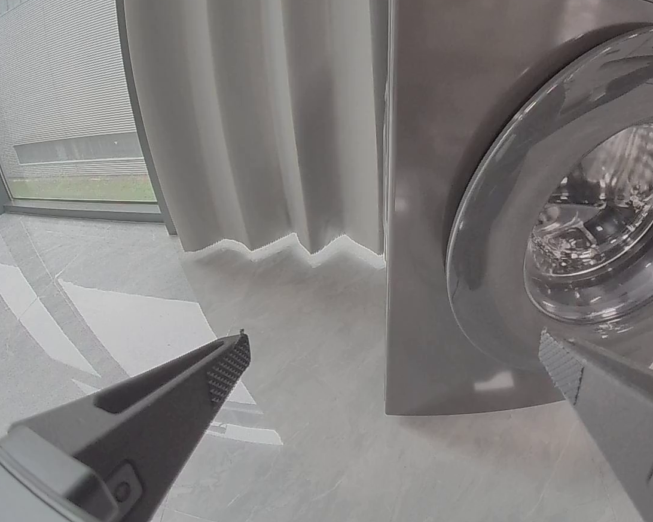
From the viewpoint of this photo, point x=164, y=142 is 81.0 centimetres away.
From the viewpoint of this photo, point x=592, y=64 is 14.4 centimetres away.
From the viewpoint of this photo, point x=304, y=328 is 81.4 centimetres away.
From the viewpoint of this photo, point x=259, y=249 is 107.9 centimetres away.
